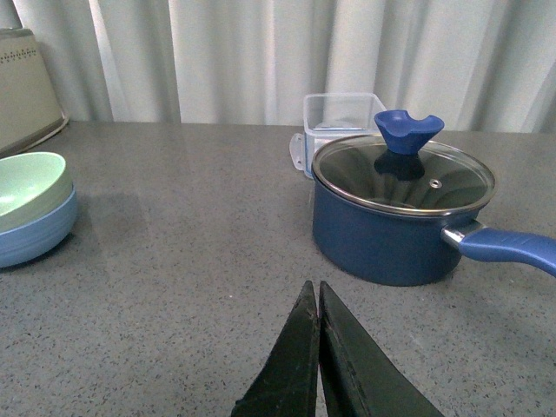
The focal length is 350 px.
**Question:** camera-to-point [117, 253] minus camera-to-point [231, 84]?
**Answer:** -33.4 cm

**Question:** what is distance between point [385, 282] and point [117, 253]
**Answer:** 27.8 cm

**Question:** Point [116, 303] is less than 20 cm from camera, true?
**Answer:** no

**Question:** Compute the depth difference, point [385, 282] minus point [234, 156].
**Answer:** -25.9 cm

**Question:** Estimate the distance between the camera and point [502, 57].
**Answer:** 66.3 cm

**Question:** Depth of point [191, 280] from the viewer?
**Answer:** 33.5 cm

